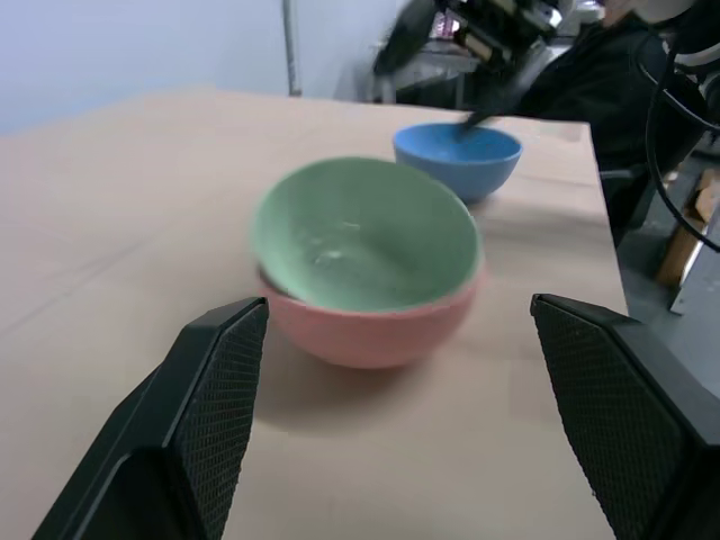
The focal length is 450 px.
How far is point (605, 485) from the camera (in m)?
0.073
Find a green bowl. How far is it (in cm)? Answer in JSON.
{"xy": [356, 233], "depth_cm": 29.9}
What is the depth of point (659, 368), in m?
0.065
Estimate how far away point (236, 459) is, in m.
0.077
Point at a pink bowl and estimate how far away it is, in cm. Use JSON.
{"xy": [345, 338], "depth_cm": 20.9}
